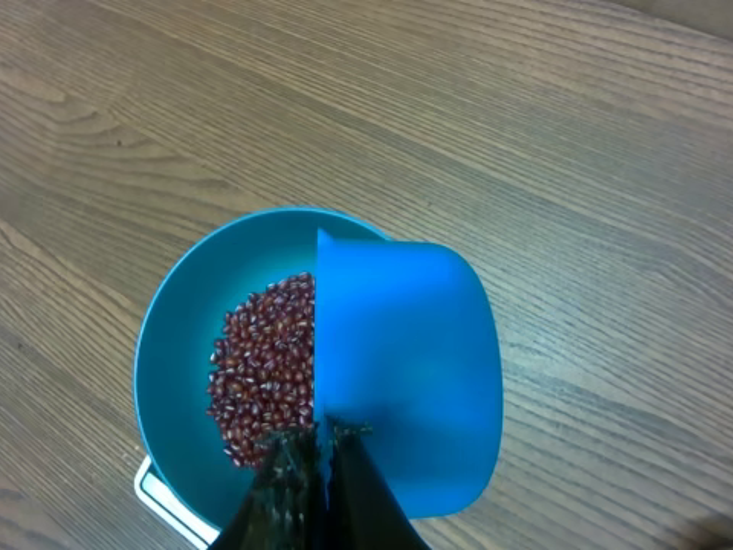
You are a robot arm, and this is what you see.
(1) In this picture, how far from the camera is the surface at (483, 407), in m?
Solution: 0.106
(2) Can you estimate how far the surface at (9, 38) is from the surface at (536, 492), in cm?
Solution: 58.2
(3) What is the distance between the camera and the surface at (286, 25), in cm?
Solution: 40.3
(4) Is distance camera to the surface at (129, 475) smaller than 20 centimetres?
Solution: no
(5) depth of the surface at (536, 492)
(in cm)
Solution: 31.3
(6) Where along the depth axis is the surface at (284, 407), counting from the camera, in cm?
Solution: 28.1
